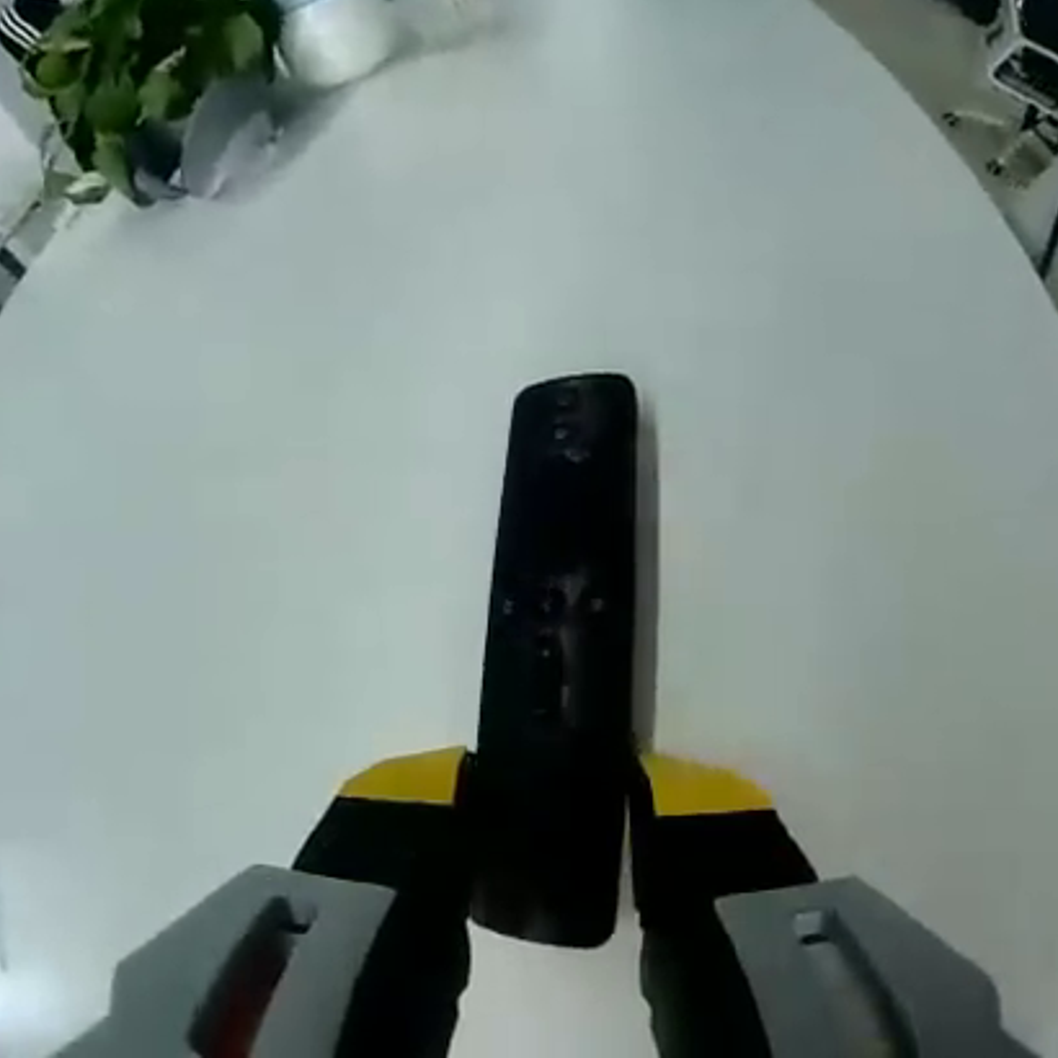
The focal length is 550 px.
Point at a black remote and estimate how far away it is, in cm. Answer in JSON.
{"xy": [548, 767], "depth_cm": 10.2}
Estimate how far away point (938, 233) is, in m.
0.175
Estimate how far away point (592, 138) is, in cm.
24.6
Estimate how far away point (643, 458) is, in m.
0.165
